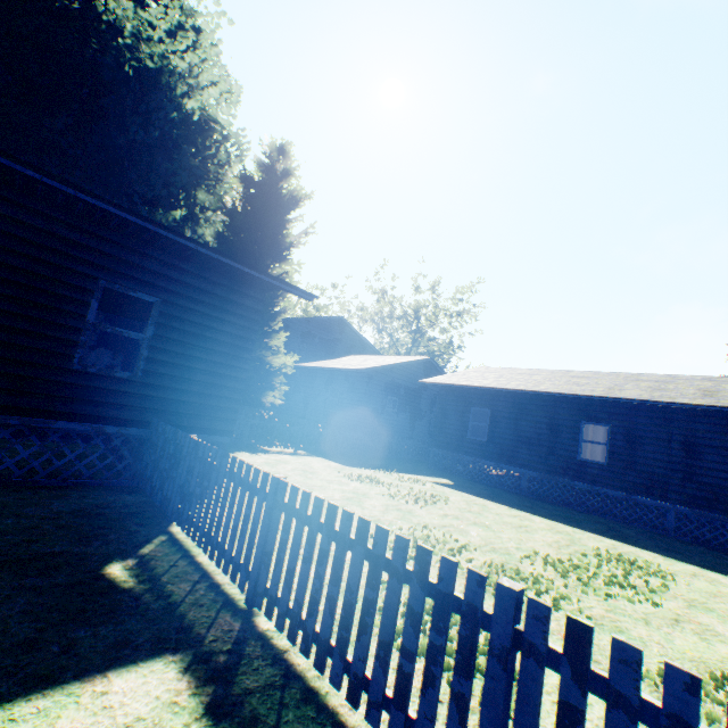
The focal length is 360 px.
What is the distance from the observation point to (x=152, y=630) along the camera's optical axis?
306cm

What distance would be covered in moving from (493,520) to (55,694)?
31.1ft

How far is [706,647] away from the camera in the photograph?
471 centimetres

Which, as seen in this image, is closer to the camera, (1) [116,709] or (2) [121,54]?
(1) [116,709]

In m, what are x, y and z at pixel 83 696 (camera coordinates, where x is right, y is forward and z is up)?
(-1.80, 2.34, -2.14)

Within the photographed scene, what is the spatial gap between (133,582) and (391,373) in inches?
759

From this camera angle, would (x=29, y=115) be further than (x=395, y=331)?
No

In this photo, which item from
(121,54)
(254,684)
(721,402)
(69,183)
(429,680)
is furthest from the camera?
(121,54)

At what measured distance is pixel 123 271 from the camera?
6602 mm

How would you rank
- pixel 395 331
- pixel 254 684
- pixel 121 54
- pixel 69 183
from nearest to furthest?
1. pixel 254 684
2. pixel 69 183
3. pixel 121 54
4. pixel 395 331

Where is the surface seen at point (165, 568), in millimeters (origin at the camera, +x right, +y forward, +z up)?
(-2241, 4109, -2305)

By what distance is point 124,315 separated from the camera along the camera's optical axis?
1457 centimetres

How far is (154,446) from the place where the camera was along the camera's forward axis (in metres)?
6.64

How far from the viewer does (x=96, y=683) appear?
8.06 ft

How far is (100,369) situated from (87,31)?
1720cm

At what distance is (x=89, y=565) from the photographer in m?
3.86

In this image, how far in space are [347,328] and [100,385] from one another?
89.1 feet

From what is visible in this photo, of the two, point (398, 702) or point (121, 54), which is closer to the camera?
point (398, 702)

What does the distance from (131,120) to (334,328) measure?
62.7ft

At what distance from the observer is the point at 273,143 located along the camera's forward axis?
754 inches

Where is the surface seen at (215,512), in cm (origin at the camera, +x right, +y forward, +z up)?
(-185, 454, -185)

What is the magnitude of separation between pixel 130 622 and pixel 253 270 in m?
5.62

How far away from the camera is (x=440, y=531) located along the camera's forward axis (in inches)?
304
